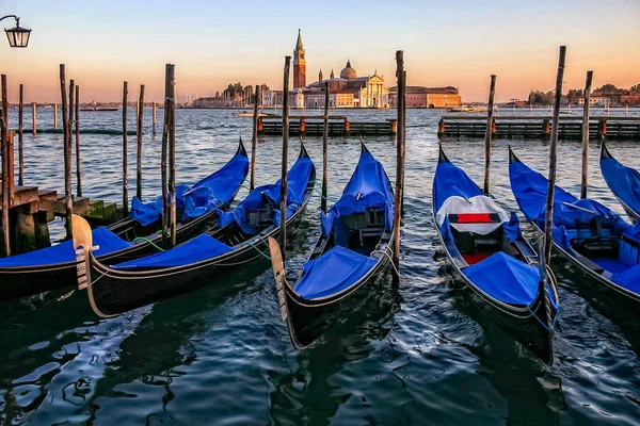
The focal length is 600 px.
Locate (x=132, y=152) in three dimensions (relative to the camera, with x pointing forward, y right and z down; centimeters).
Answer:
(2123, -667, -215)

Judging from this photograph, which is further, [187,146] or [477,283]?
[187,146]

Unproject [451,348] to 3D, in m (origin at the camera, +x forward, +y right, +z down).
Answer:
(4.70, 1.04, 1.07)

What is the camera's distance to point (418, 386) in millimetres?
4145

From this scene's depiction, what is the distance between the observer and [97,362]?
4418mm

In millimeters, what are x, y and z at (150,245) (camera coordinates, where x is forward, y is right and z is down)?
(6402, -1815, 349)

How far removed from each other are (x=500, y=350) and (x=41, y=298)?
4.14 meters

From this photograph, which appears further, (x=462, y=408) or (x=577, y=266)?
(x=577, y=266)

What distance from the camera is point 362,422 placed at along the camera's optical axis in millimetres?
3717

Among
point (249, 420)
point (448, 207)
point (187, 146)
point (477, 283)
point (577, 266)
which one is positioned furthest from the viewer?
point (187, 146)

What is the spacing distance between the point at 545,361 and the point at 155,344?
9.66 feet

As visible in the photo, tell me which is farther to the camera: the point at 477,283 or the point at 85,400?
the point at 477,283

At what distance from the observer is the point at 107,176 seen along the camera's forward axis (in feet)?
47.3

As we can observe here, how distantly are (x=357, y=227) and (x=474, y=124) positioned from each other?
1813 cm

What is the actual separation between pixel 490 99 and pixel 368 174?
360cm

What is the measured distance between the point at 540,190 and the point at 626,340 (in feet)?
12.4

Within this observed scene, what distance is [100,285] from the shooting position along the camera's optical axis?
4594mm

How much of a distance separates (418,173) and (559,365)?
11.3 metres

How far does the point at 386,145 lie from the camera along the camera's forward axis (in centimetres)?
2325

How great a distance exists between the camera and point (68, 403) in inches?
153

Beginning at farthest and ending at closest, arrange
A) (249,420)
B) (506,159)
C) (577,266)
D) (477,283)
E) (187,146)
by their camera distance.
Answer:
(187,146), (506,159), (577,266), (477,283), (249,420)

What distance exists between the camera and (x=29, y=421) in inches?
144

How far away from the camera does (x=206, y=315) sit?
5.38 metres
